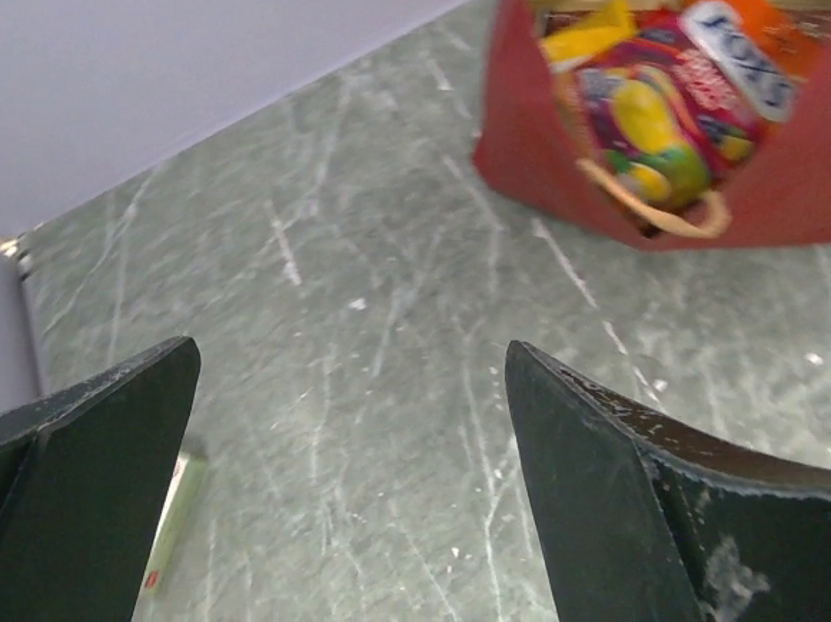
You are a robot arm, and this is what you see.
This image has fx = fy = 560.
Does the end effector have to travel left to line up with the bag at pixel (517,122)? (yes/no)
No

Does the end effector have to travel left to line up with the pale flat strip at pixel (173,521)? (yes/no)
Yes

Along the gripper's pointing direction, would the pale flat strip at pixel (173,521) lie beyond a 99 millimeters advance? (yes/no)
No

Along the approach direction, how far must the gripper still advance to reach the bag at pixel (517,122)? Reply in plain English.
To be level with the bag at pixel (517,122), the gripper must still advance 222 millimeters.

